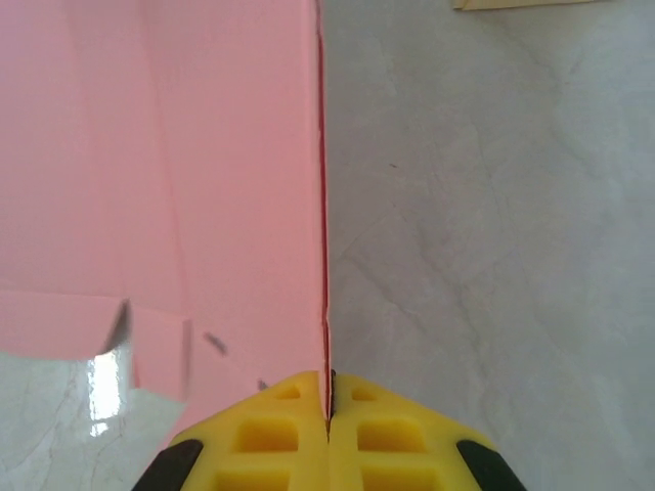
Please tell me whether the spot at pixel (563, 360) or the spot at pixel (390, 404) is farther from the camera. spot at pixel (563, 360)
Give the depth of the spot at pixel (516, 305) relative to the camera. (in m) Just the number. 0.233
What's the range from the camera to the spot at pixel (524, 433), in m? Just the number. 0.227
